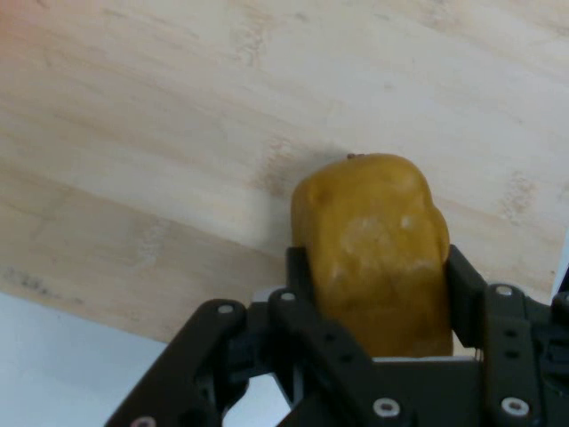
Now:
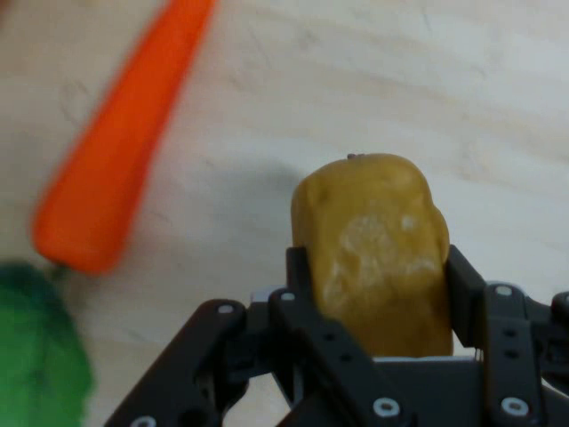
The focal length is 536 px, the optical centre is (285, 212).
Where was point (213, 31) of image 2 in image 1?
out of view
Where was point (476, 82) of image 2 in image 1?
out of view
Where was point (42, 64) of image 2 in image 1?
out of view
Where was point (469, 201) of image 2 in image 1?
[436, 55]
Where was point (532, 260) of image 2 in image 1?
[497, 137]
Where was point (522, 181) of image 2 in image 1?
[501, 42]
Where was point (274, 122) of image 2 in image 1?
out of view
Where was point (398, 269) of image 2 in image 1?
moved
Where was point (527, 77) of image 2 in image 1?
out of view
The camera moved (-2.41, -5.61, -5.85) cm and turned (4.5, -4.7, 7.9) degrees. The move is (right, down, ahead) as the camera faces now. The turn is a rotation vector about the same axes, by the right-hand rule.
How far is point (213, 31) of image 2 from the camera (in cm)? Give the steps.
Same point in image 1: out of view, so can't triangulate
Depth by eye ≈ 30.4 cm
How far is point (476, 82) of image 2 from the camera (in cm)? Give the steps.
Same point in image 1: out of view, so can't triangulate
Depth by eye ≈ 31.7 cm
